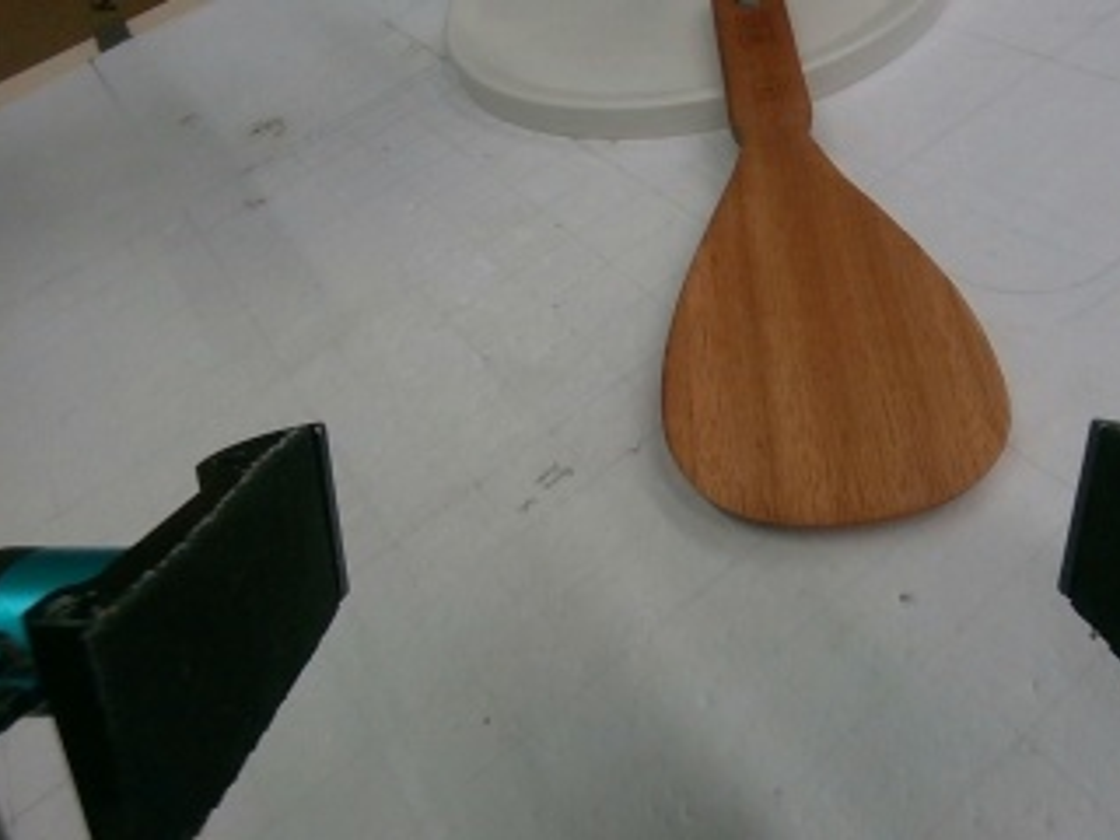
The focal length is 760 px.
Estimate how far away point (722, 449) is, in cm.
16.8
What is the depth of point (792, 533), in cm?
16.2
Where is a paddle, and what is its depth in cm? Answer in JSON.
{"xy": [834, 386], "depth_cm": 17.2}
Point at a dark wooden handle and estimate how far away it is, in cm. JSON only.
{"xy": [771, 99], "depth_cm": 23.0}
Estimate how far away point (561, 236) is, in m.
0.238
